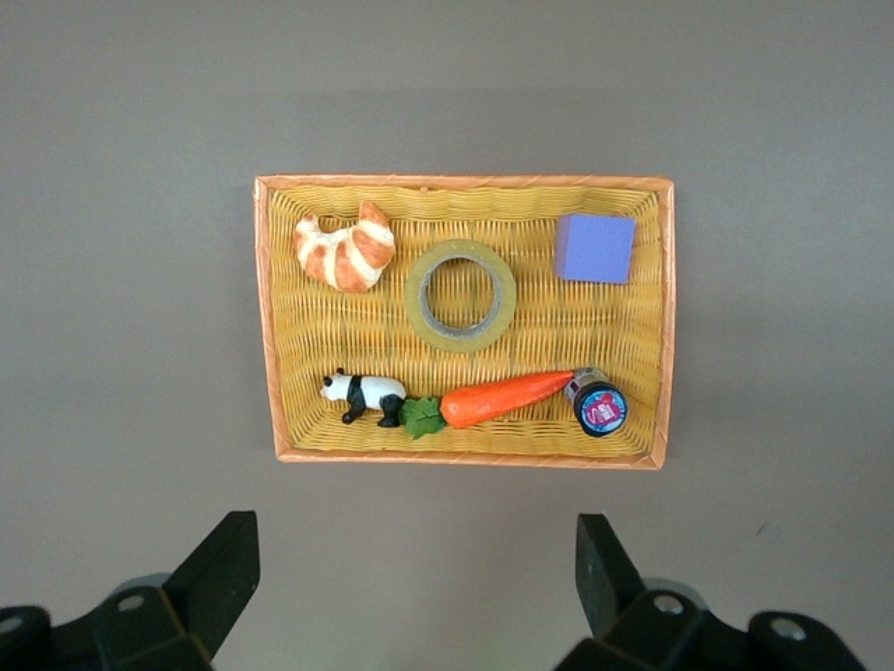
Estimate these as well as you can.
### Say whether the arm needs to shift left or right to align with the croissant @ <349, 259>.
Left.

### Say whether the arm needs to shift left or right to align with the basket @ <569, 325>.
Right.

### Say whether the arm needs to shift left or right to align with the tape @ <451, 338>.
Right.

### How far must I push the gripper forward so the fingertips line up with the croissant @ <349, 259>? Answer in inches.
Around 14.9 in.

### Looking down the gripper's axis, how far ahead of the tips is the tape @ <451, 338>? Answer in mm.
Around 396 mm.

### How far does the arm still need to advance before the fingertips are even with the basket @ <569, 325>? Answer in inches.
Around 16.6 in.

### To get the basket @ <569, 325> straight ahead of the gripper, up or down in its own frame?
Up.

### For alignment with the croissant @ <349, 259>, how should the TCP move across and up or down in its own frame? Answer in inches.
Left by 3.5 in, up by 4.3 in.

